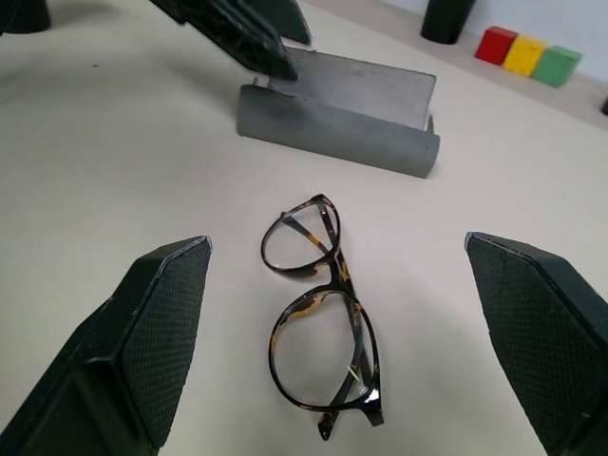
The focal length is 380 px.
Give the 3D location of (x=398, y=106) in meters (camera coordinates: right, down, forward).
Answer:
(0.088, -0.107, 0.333)

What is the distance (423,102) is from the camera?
0.330m

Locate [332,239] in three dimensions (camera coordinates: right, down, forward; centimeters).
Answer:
(1.9, 0.8, 21.6)

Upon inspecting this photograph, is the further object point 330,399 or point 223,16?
point 223,16

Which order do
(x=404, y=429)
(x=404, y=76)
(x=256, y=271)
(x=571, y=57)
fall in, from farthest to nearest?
1. (x=571, y=57)
2. (x=404, y=76)
3. (x=256, y=271)
4. (x=404, y=429)

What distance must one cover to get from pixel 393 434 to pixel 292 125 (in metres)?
0.210

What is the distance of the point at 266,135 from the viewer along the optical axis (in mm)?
284

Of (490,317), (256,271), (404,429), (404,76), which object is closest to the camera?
(490,317)

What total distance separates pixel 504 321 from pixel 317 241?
0.139 meters

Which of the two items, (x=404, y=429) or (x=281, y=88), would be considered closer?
(x=404, y=429)

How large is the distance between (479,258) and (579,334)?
0.118 ft

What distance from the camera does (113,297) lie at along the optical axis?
0.213 ft

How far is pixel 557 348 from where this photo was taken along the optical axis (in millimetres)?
65

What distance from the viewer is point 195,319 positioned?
0.089m

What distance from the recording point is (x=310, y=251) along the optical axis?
21.0cm

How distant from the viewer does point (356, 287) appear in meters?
0.194

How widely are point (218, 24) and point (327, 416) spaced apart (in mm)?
208

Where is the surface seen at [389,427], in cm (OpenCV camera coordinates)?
(3.5, 7.8, 14.2)

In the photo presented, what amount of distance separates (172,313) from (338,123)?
0.223 metres

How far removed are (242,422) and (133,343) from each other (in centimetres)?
9.5

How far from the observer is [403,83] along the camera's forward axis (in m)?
0.326

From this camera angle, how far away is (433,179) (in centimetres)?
28.0

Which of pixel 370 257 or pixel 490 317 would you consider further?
pixel 370 257
